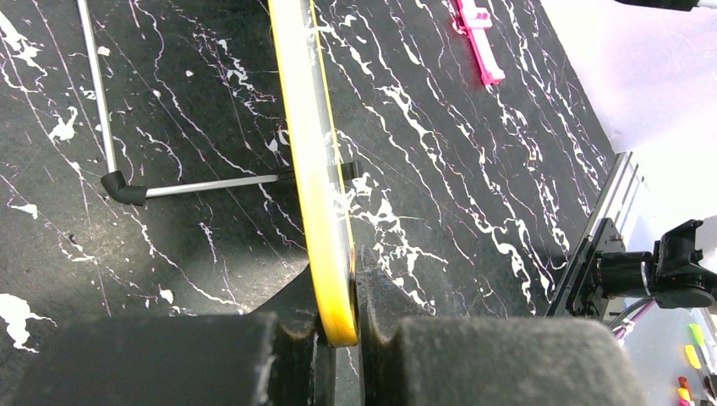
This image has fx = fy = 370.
- Find: distance between gripper tips and the spot seen at <315, 144>. Report lengths in cm. A rough figure will do. Digits only.
= 8
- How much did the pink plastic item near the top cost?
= Can't tell from the photo
- How far to the left or right of where the gripper is pointing is the spot seen at <203, 185>? Report lengths in cm. A rough figure will do.
= 10 to the left
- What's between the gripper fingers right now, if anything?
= A long yellow object with a clear-looking side
- How much more forward travel do the fingers need to be level with the spot seen at <203, 185>? Report lengths in cm. A rough figure will do. Digits only.
= 8
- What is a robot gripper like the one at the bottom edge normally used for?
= Grasping and moving objects
